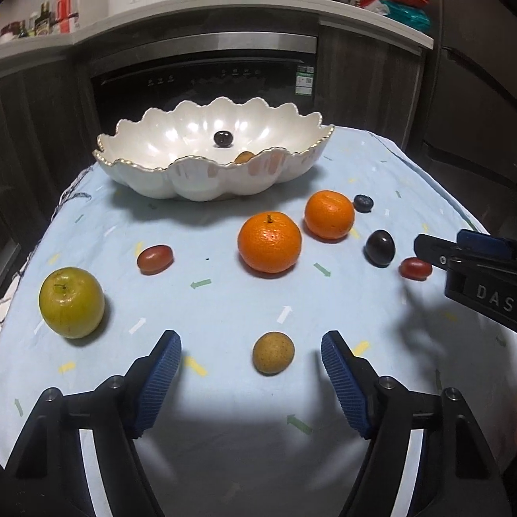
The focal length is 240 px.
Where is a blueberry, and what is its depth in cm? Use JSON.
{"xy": [224, 138], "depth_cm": 30.8}
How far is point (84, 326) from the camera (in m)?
0.122
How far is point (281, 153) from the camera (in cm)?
17.1
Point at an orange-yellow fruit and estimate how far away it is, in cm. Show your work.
Pixel: (270, 239)
Opposite edges: (237, 242), (301, 242)
Size in the image = 301 - 237 = 64 px
Actual size ≈ 4.4 cm
Depth = focal length * actual size / size in the image = 240 * 4.4 / 64 = 16.5 cm
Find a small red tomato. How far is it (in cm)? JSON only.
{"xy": [413, 268], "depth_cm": 16.5}
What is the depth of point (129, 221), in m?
0.219
